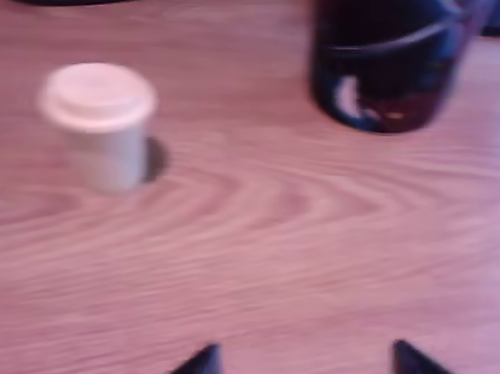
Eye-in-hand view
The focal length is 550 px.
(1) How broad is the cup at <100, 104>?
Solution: Around 0.034 m
